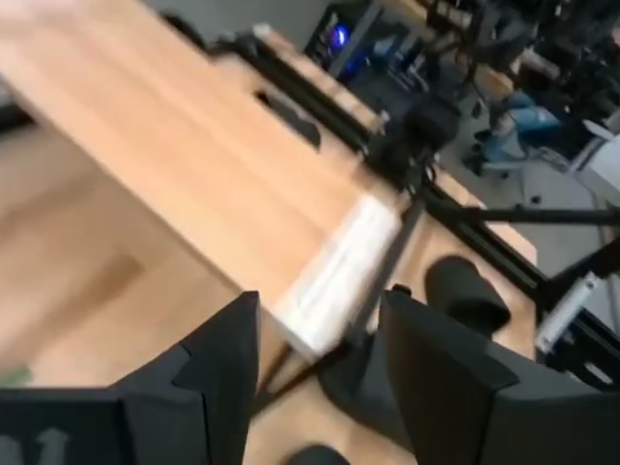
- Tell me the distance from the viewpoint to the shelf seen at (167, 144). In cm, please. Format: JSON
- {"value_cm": 32.3}
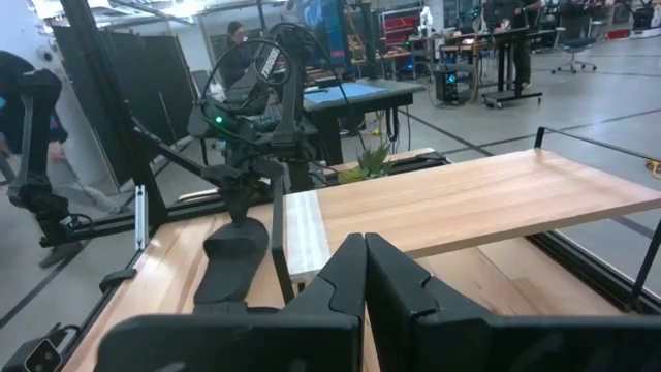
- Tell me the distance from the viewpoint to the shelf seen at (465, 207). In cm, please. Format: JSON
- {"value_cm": 38.4}
